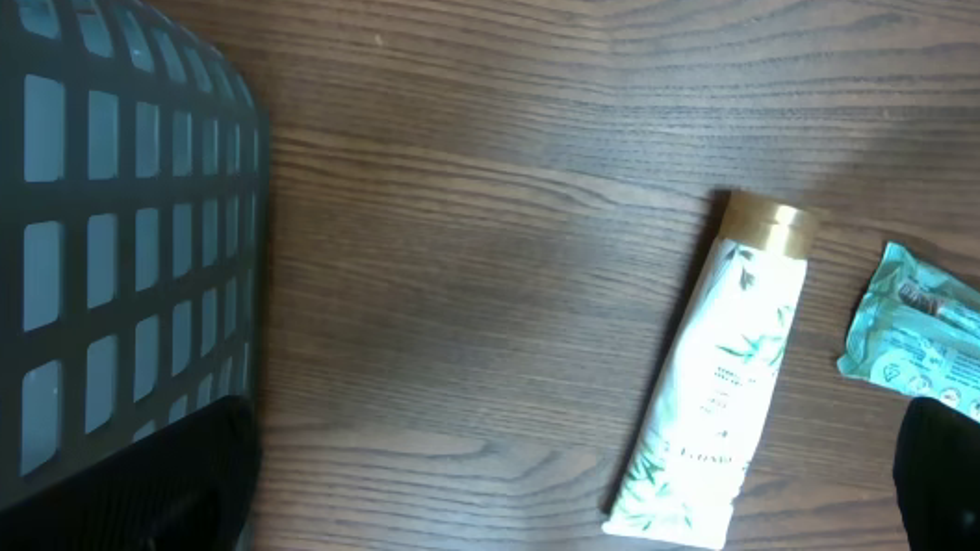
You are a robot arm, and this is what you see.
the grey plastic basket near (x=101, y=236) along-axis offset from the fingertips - 8.1 centimeters
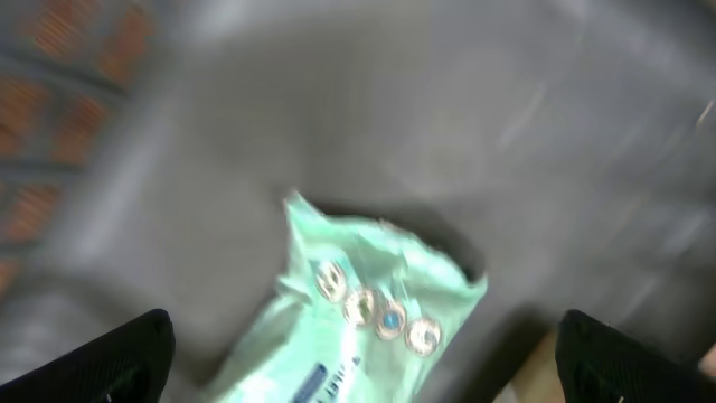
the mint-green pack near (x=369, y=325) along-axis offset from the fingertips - 2.9 centimeters
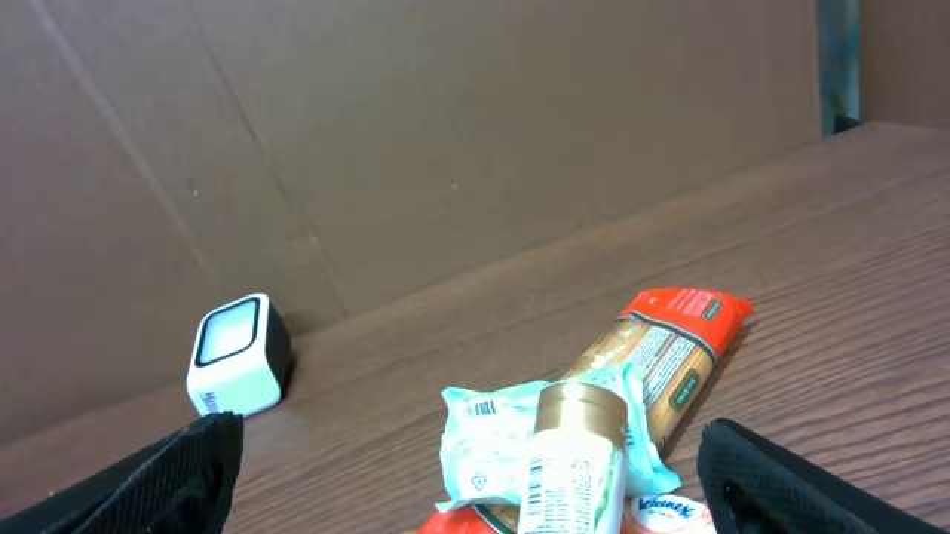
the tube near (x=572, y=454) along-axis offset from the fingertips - 9.3 centimeters
